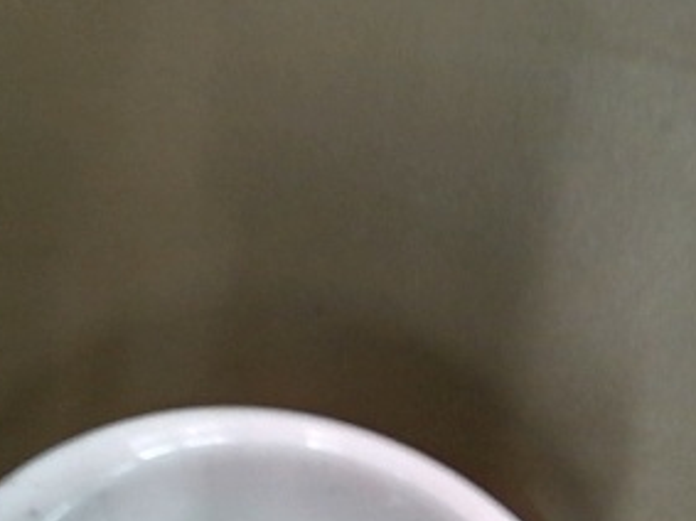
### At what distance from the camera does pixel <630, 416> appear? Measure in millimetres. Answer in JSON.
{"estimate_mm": 215}

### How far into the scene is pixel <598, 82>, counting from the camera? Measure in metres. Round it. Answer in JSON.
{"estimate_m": 0.22}

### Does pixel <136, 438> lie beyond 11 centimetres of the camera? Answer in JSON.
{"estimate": true}

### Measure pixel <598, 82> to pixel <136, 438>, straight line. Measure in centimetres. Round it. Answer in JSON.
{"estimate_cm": 13}

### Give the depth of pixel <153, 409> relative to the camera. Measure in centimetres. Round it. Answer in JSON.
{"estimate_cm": 23}

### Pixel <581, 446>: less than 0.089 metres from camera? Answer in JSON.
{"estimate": false}

